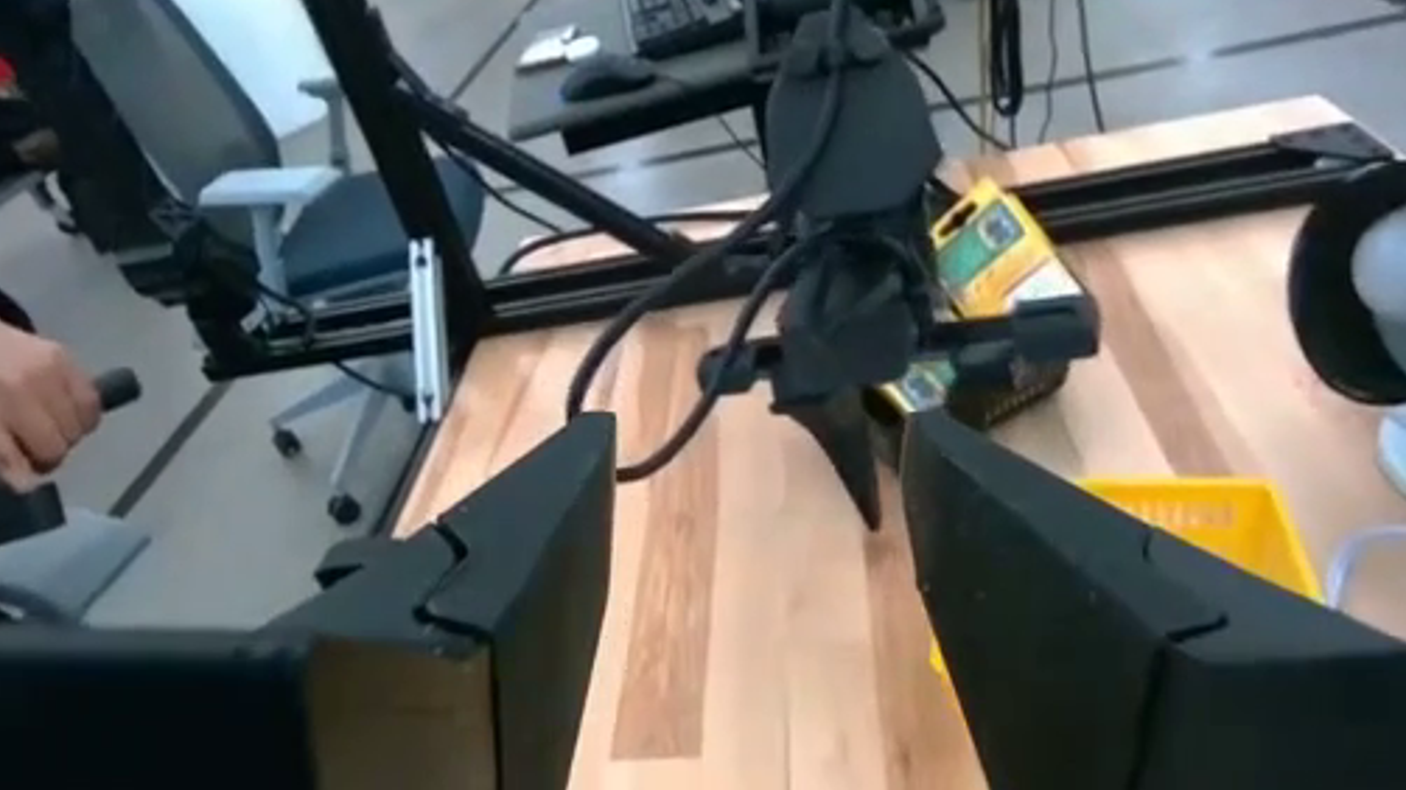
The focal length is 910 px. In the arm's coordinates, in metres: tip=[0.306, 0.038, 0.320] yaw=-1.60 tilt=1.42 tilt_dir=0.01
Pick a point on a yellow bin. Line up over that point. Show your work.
Yellow bin: at (1222, 514)
Where the gripper would land: below the picture
Gap right in the picture ~ 0.186 m
Gap up in the picture ~ 0.238 m
Picture right, in the arm's axes = (cos(yaw), sin(yaw)) = (cos(-1.60), sin(-1.60)) = (-0.029, -1.000)
Picture up, in the arm's axes = (-sin(yaw), cos(yaw)) = (1.000, -0.029)
Move = gap right * picture right + gap up * picture up = 0.186 * (-0.029, -1.000) + 0.238 * (1.000, -0.029) = (0.233, -0.193) m
Target = tip + move = (0.306, 0.038) + (0.233, -0.193) = (0.539, -0.155) m
Length of the move = sqrt(0.233**2 + (-0.193)**2) = 0.303 m
Lined up before the move (within 0.02 m)? 0.303 >= 0.02, so no
